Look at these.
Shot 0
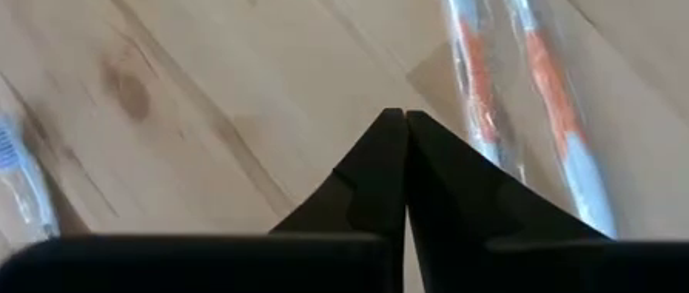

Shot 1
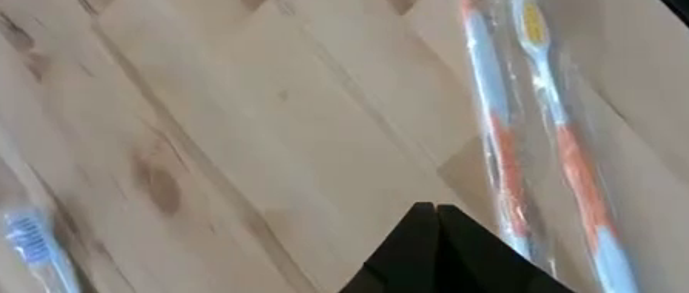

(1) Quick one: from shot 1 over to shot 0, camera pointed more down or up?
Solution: down
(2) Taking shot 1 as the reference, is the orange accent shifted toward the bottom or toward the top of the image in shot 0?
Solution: toward the top
